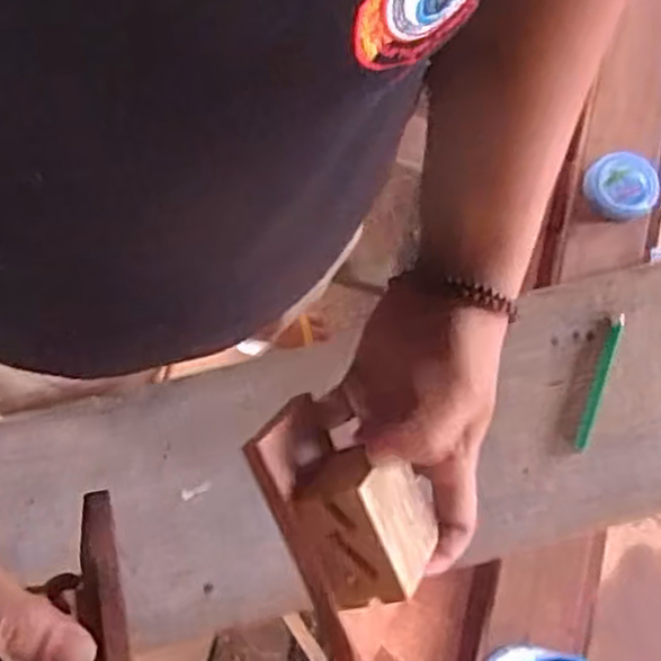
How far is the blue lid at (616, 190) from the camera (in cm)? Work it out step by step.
Edges: (581, 186), (660, 186)
Actual size parallel to the image plane ≈ 6.7 cm
Size in pixels = 660 − 581 = 79 px
Focal length ≈ 850 px
Depth = focal length × actual size / size in pixels = 850 × 6.7 / 79 = 72.1 cm
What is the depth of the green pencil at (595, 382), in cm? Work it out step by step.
Edges: (618, 314), (576, 451)
Actual size parallel to the image plane ≈ 11.0 cm
Size in pixels = √((618 − 576)² + (451 − 314)²) = 143 px
Depth = focal length × actual size / size in pixels = 850 × 11.0 / 143 = 65.4 cm
